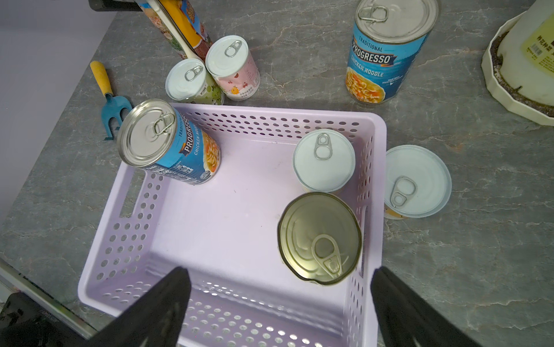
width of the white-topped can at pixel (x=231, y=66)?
6.9 cm.

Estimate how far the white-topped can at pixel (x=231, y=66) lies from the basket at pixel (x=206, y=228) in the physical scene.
24.0 cm.

